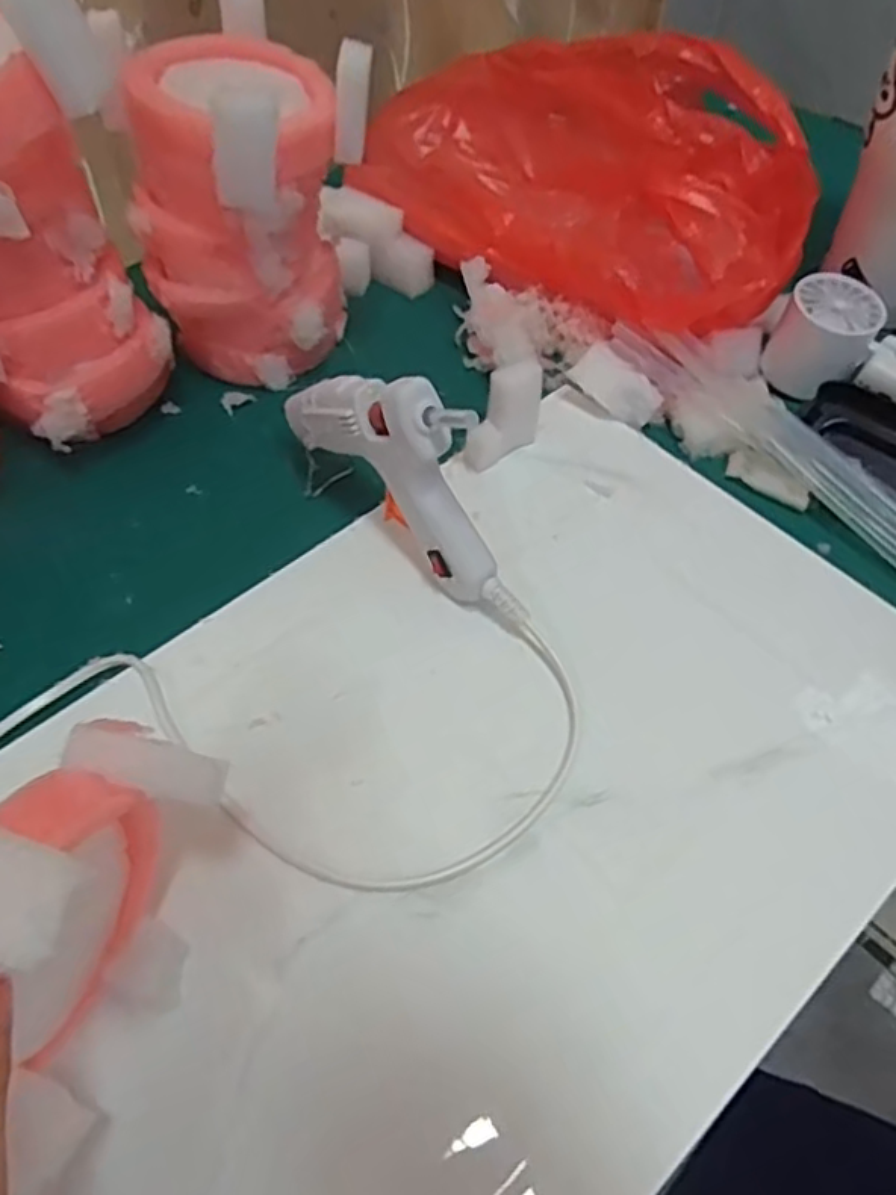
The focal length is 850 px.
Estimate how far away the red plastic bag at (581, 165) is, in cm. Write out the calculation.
Endpoints: (385, 102), (804, 250)
Actual size ≈ 27.6 cm
Size in the image = √((804 - 385)² + (250 - 102)²) = 444 px
Distance = focal length × actual size / size in the image = 850 × 27.6 / 444 = 52.8 cm
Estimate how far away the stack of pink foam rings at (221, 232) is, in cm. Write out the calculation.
Endpoints: (229, 34), (247, 387)
Actual size ≈ 20.1 cm
Size in the image = √((247 - 229)² + (387 - 34)²) = 353 px
Distance = focal length × actual size / size in the image = 850 × 20.1 / 353 = 48.4 cm
